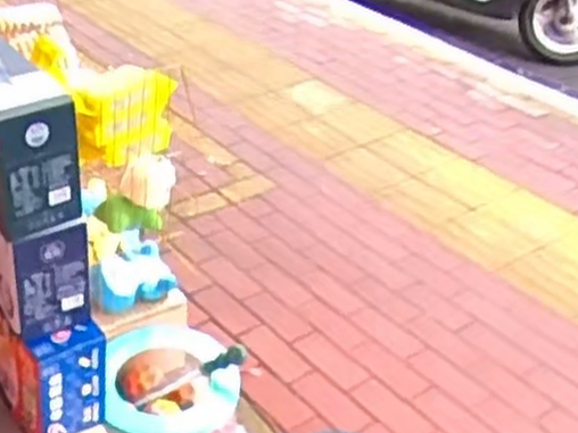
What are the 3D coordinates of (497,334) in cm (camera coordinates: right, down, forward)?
(50.7, 28.9, 230.6)

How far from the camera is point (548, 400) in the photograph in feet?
7.017

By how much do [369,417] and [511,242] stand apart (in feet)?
3.098

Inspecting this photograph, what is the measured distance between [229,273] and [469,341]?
2.006ft

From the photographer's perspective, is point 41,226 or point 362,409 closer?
point 41,226

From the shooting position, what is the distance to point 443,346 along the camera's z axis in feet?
7.325

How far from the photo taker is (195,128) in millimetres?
2808

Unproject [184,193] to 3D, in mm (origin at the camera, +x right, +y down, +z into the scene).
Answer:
(-306, -66, 2591)

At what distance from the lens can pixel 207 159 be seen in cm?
279.1

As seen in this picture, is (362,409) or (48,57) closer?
(48,57)

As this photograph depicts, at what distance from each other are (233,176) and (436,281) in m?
0.701

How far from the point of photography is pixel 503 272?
8.551 ft

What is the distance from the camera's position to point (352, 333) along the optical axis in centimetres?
224.3

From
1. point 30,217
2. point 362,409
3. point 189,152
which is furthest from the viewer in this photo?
point 189,152

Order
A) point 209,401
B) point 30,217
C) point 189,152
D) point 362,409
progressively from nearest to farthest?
point 30,217 → point 209,401 → point 362,409 → point 189,152

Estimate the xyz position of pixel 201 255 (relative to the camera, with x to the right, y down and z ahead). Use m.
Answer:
(-0.231, 0.102, 2.339)

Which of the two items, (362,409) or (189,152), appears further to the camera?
(189,152)

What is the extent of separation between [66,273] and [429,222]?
1610 mm

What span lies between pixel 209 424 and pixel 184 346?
16.0cm

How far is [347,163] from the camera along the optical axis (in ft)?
9.765

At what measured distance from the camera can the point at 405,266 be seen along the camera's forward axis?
2.518 meters

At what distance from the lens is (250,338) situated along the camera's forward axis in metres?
2.155

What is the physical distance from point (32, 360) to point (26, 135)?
0.401 meters
